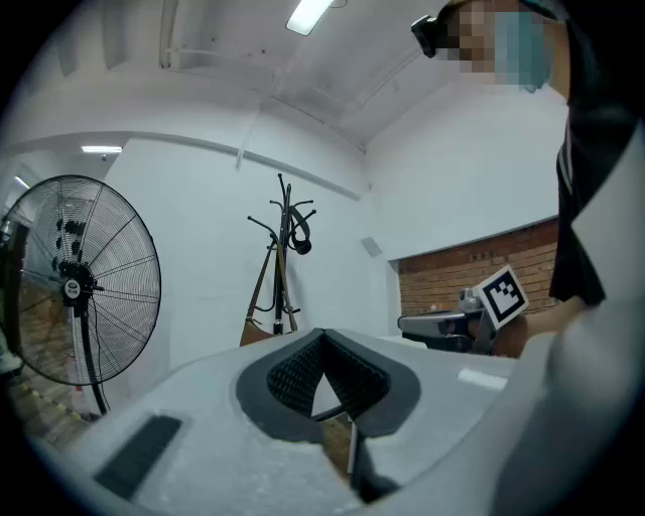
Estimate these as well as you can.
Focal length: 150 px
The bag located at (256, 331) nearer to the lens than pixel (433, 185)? Yes
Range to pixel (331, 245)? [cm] Approximately 132 centimetres
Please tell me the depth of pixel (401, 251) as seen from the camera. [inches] Approximately 53 inches
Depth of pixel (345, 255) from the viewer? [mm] Approximately 1389 millimetres
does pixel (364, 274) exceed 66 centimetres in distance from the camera Yes
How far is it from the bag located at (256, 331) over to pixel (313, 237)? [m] Approximately 0.83 metres
